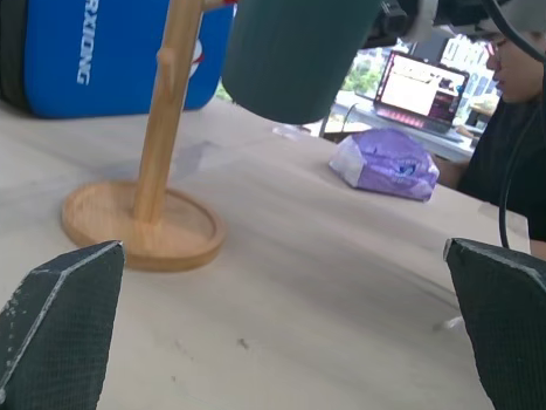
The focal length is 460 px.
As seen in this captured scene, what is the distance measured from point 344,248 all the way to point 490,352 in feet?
1.07

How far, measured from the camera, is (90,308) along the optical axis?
0.258ft

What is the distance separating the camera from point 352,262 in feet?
1.28

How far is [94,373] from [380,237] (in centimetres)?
41.2

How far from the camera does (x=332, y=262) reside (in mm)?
379

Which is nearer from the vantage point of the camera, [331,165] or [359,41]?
[359,41]

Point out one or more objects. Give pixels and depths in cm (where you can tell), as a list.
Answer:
- purple pack (385, 164): 58.7 cm
- person (506, 121)

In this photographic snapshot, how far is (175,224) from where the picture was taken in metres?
0.34

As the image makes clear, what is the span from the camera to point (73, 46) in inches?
18.24

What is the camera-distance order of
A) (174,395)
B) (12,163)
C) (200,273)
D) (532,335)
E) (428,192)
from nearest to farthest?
1. (532,335)
2. (174,395)
3. (200,273)
4. (12,163)
5. (428,192)

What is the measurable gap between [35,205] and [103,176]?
3.24 inches

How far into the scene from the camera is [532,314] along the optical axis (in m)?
0.07

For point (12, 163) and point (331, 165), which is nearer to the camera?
point (12, 163)

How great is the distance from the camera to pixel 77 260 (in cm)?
7.7

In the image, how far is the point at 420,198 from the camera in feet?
2.06

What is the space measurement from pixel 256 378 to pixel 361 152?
0.41 meters

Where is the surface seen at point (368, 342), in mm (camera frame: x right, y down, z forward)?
(60, 87, 291)

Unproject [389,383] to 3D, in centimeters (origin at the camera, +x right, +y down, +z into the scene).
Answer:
(6.6, 10.1, 25.9)
